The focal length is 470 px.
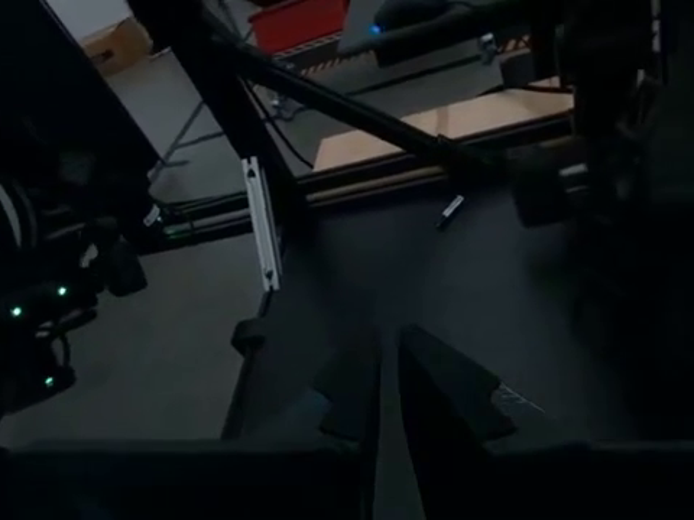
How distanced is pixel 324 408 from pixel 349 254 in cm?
45.1

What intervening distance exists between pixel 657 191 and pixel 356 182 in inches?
16.37

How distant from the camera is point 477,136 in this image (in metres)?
0.557

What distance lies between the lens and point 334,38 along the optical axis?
2.385m

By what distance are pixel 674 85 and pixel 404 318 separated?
0.917 feet

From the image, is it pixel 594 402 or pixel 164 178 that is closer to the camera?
pixel 594 402

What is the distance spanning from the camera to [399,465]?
340mm

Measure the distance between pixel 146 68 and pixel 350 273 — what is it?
451.9 centimetres

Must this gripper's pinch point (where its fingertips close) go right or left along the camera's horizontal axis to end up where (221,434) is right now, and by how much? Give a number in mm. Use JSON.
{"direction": "left", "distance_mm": 126}

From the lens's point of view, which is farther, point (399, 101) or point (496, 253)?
point (399, 101)

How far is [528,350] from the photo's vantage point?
0.366 m

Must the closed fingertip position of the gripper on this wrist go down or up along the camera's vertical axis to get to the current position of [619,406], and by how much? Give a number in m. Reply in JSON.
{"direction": "down", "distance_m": 0.080}

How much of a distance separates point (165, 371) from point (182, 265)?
1.150m

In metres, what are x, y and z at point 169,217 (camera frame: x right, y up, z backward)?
(-0.266, 0.064, -0.700)

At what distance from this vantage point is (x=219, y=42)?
439mm

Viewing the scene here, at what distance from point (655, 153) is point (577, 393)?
192mm

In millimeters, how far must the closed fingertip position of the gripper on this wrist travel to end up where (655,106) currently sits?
173

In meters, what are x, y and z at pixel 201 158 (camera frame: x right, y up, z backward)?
(-0.890, 0.624, -2.860)

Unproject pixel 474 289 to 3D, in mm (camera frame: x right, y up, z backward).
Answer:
(115, -27, -423)

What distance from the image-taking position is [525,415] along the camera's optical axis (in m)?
0.064

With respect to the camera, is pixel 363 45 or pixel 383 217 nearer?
pixel 383 217

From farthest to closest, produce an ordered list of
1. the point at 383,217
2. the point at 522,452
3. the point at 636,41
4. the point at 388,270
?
the point at 383,217
the point at 388,270
the point at 636,41
the point at 522,452

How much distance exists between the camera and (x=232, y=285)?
58.0cm

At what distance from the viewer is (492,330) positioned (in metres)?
0.389

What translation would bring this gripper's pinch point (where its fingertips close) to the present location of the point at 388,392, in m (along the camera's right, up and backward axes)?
(0.025, -0.090, -0.277)

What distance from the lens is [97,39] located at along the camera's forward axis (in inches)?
154.52

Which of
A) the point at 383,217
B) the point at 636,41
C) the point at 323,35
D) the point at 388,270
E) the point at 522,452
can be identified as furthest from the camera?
the point at 323,35
